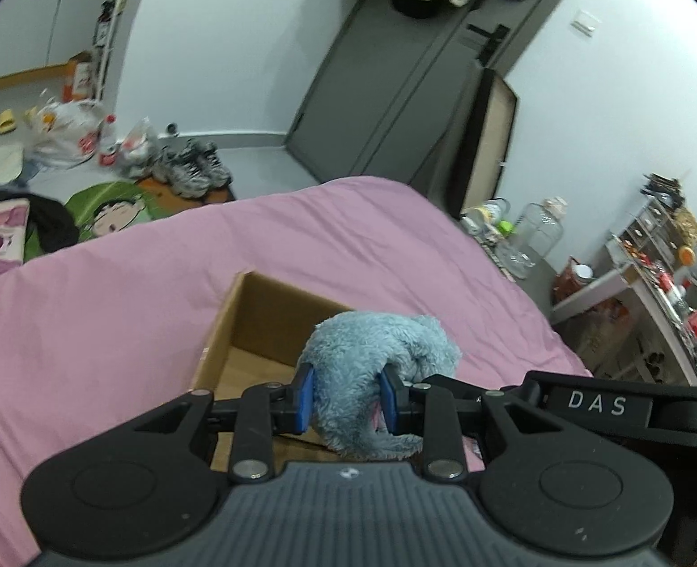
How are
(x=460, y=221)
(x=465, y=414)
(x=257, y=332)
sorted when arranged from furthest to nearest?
(x=460, y=221), (x=257, y=332), (x=465, y=414)

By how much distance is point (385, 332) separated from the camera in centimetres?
14.0

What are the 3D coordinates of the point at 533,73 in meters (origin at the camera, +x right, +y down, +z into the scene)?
(0.608, -0.695, 0.810)

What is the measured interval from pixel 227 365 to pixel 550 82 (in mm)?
1171

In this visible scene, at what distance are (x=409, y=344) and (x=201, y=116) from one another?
1.355m

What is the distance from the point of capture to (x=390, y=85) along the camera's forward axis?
1151 millimetres

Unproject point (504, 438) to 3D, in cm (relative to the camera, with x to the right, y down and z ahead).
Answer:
(3.7, 3.6, 6.6)

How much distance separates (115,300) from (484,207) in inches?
34.05

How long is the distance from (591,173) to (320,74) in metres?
1.212

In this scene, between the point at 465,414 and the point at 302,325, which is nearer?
the point at 465,414

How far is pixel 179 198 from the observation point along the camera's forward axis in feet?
3.241

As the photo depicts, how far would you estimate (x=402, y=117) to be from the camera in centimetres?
116.6

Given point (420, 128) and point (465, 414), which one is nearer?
point (465, 414)

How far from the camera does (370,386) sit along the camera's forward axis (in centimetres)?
12.9

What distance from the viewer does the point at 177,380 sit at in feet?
0.761

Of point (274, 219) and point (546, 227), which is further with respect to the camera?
point (546, 227)

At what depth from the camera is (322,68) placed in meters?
1.316

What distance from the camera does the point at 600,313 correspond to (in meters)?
0.777

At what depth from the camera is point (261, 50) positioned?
1052mm

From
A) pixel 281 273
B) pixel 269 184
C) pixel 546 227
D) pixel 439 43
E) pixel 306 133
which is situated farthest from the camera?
pixel 306 133

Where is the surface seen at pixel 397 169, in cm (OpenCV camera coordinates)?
(19.3, -45.0, 125.5)

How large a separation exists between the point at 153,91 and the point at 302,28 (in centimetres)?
65.1

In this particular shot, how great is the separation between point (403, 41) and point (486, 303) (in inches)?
44.09
